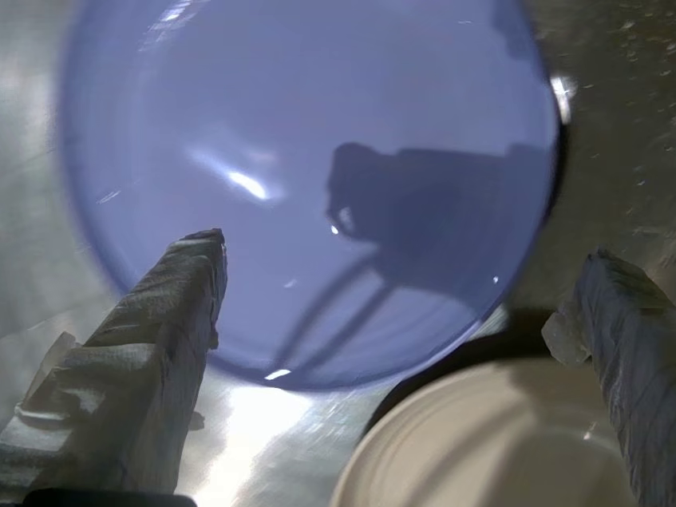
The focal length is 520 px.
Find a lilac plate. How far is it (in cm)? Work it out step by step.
Position in the image: (331, 128)
Opposite edges: (72, 194), (549, 194)
Size in the image = 549 - 72 = 477 px
Real size ≈ 19.5 cm
Depth = focal length × real size / size in the image = 520 × 19.5 / 477 = 21.3 cm
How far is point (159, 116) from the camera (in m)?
0.21
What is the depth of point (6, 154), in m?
0.24
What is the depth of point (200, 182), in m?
0.21
